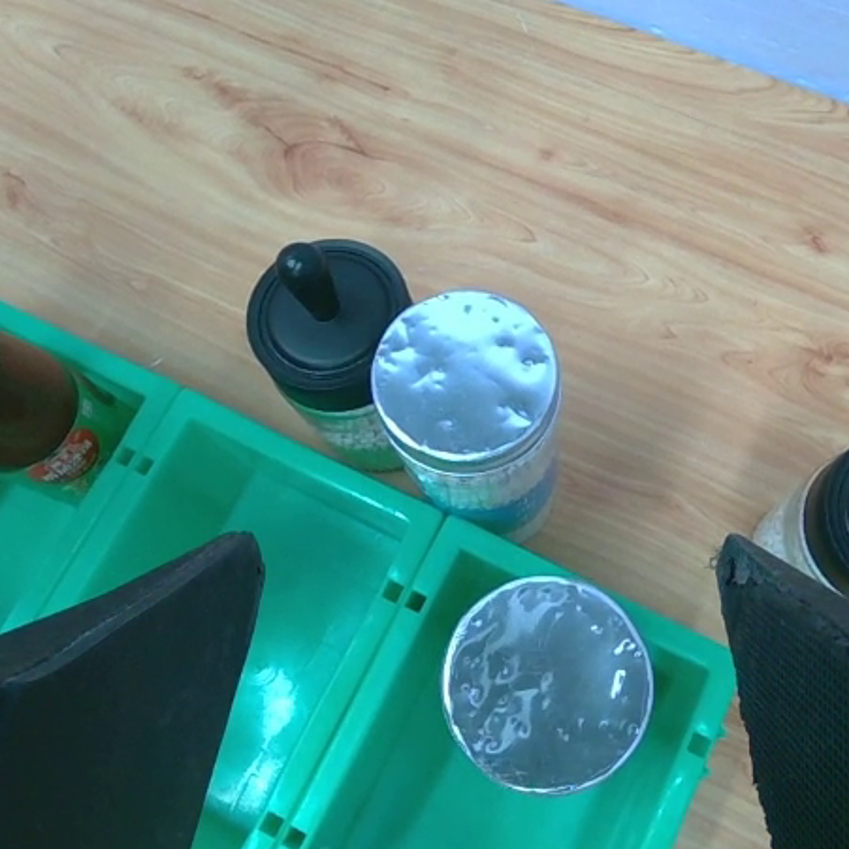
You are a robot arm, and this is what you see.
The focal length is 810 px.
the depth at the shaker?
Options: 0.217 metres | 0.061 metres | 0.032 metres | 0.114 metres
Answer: 0.217 metres
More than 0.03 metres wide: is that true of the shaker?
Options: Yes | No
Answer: Yes
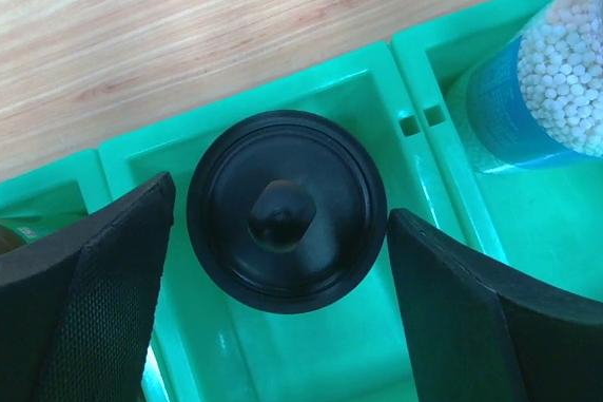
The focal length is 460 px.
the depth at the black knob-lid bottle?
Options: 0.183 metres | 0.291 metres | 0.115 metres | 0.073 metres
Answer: 0.115 metres
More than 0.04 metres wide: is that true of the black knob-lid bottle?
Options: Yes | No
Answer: Yes
